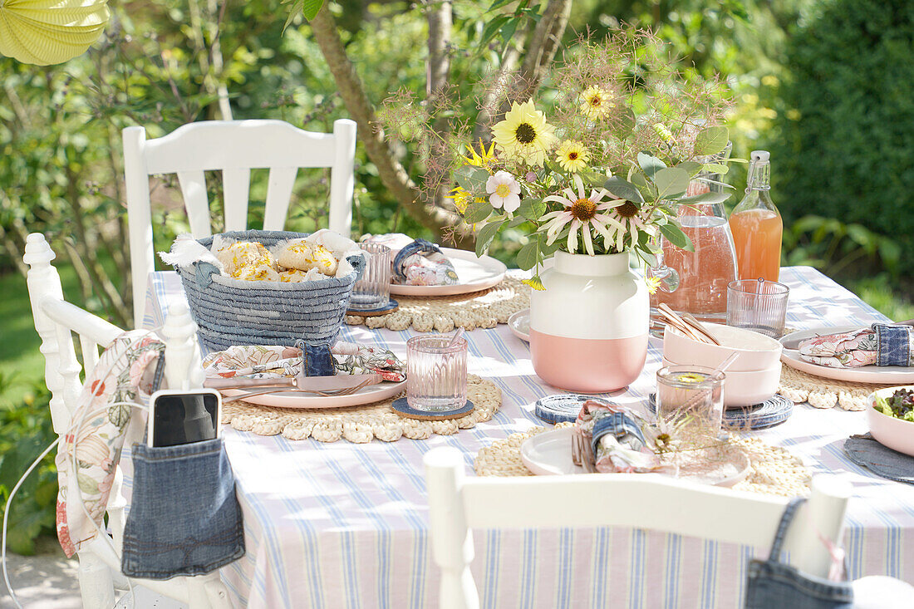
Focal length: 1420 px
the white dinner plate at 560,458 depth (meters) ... 1.70
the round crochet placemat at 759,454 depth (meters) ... 1.73
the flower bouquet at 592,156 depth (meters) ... 1.85
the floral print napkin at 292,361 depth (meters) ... 1.93
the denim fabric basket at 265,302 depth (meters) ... 1.98
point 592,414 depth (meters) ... 1.69
